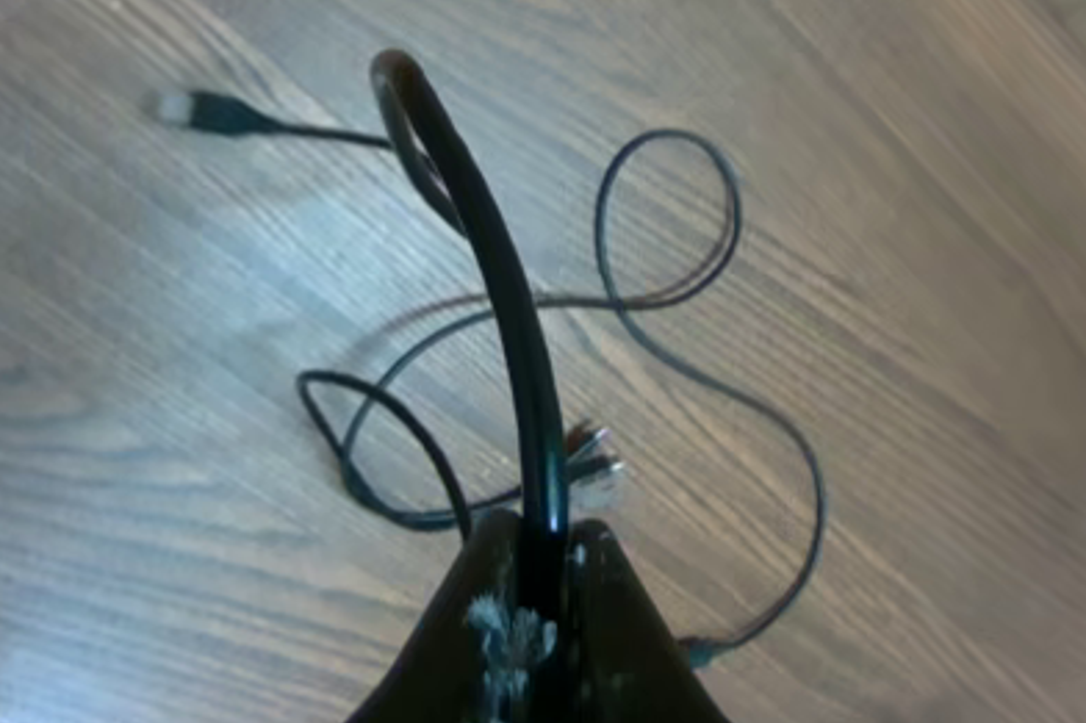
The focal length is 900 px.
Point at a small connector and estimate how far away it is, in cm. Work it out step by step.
Pixel: (198, 112)
Edge pixels: (151, 103), (282, 124)
Span in the image = sqrt((282 - 151)^2 + (124 - 103)^2) = 133 px
Actual span ≈ 5.4 cm
Depth = focal length * actual span / span in the image = 900 * 5.4 / 133 = 36.5 cm
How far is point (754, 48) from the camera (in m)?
0.511
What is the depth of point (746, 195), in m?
0.512
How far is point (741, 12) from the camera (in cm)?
50.7
